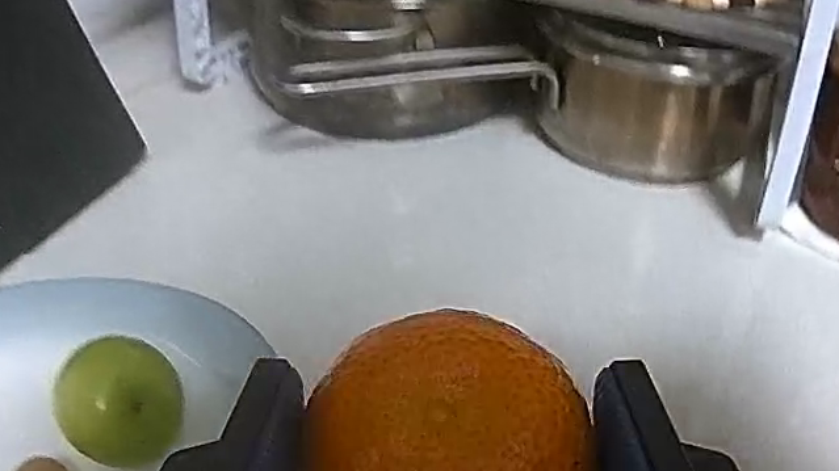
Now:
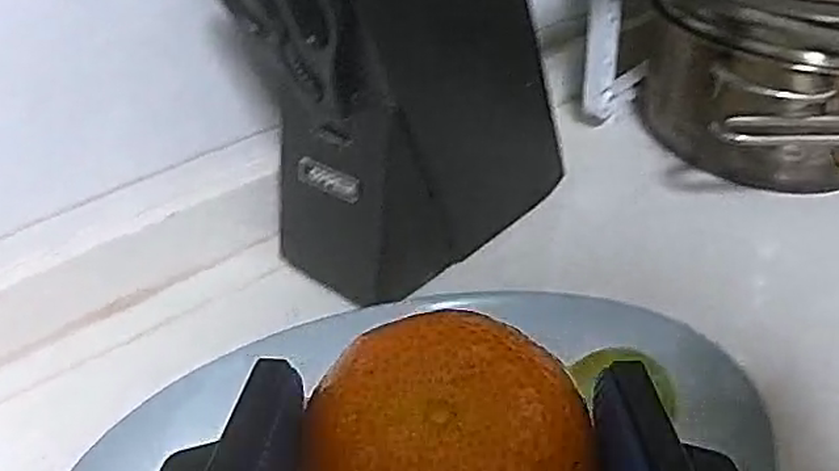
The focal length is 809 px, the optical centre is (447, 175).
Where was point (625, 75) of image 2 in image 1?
[230, 35]
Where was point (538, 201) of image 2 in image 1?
[118, 180]
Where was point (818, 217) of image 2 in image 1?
[440, 163]
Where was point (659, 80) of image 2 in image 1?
[255, 37]
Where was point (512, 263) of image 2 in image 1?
[98, 248]
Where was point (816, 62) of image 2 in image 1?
out of view
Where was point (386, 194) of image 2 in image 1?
out of view
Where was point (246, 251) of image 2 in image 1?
out of view
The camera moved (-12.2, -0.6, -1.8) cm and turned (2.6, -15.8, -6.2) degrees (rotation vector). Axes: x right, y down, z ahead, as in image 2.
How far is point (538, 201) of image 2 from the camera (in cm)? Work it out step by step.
Match in image 1: (118, 180)
Lens distortion: too large to triangulate
Depth ≈ 50.6 cm
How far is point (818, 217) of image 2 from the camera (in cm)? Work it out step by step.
Match in image 1: (440, 163)
Lens distortion: too large to triangulate
Depth ≈ 49.3 cm
